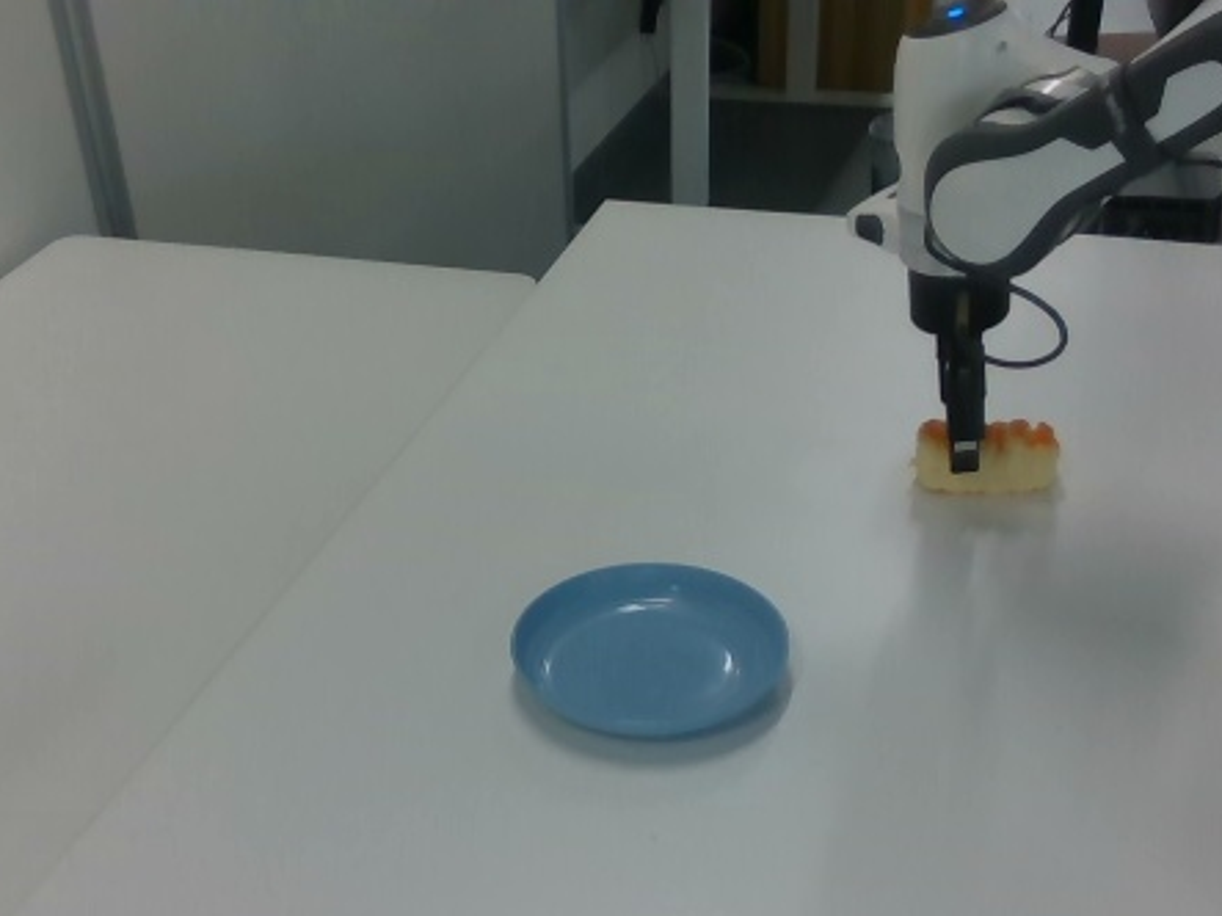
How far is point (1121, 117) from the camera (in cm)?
99.6
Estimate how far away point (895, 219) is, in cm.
124.6
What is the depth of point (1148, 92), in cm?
98.0
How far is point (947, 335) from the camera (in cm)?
127.3
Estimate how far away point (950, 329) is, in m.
1.269
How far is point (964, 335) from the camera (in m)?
1.269
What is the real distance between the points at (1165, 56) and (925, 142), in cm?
22.4
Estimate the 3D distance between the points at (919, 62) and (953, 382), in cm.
23.6
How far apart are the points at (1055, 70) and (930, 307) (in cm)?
20.2
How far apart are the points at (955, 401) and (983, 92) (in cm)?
22.9
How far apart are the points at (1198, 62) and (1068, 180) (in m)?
0.103
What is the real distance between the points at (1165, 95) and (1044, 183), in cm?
9.1
